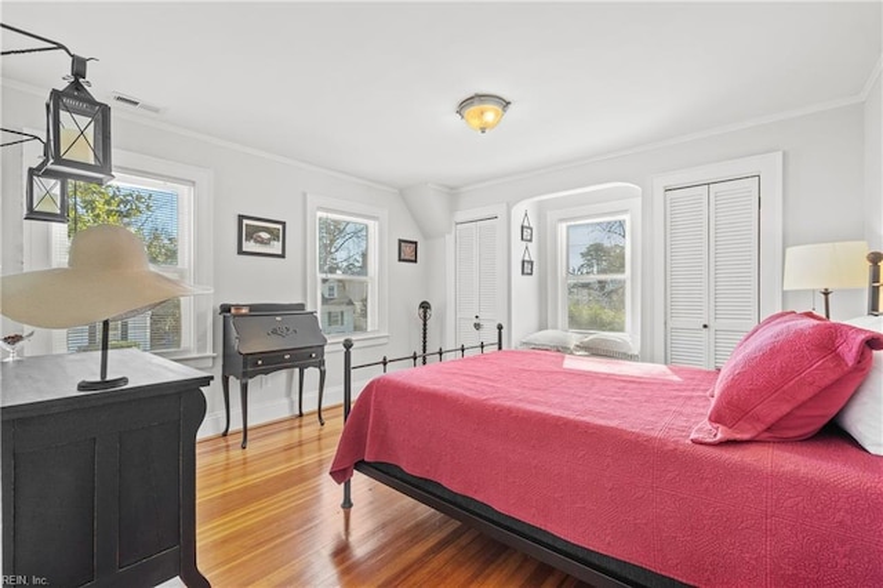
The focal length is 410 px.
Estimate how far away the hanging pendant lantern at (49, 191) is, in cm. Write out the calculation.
Edge pixels: (35, 167), (35, 221)
Physical size ~ 28.0 cm
Size in the image = 221 - 167 = 54 px
Distance from the camera = focal length * physical size / size in the image = 410 * 28.0 / 54 = 212.6 cm
